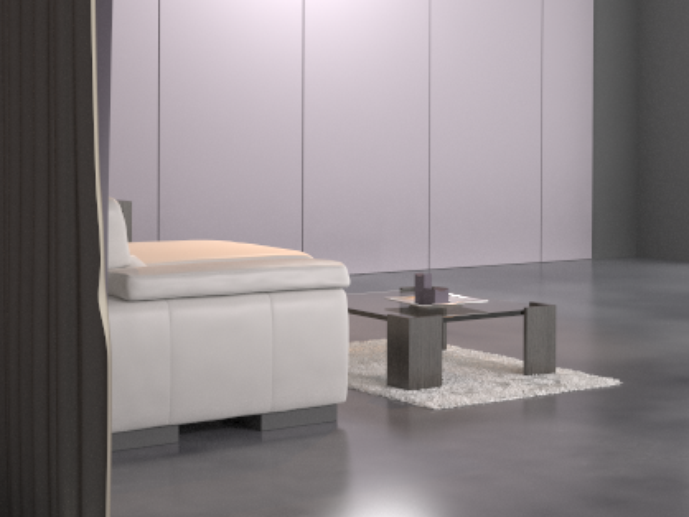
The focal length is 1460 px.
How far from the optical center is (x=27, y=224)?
2.66 metres

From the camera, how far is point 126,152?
9008mm

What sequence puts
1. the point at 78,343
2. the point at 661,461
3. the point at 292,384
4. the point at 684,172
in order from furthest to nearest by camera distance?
the point at 684,172 → the point at 292,384 → the point at 661,461 → the point at 78,343

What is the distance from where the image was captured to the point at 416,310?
5.72 meters

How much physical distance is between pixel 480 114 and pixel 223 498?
22.0ft

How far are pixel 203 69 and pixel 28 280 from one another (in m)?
6.68

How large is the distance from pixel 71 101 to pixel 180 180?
675cm

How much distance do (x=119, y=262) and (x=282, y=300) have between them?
1.73ft

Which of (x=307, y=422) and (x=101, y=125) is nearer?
(x=101, y=125)

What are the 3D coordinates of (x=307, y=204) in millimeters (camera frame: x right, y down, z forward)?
(-237, -354, 9671)

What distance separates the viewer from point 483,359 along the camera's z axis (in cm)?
613

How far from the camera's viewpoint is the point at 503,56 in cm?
1041

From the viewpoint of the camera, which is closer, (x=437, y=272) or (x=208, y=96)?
(x=208, y=96)

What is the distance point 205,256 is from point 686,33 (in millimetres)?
5328

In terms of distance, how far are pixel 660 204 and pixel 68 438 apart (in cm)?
895

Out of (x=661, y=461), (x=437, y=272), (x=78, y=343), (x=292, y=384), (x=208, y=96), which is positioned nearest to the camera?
(x=78, y=343)

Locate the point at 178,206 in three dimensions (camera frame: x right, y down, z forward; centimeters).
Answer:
(-101, -33, 921)

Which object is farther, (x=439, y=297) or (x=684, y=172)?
(x=684, y=172)

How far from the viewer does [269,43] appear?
31.0ft

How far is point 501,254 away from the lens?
10.5 metres

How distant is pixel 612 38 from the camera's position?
431 inches

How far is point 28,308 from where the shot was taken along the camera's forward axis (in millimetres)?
2664

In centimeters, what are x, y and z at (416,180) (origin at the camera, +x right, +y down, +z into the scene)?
(50, -54, 1010)
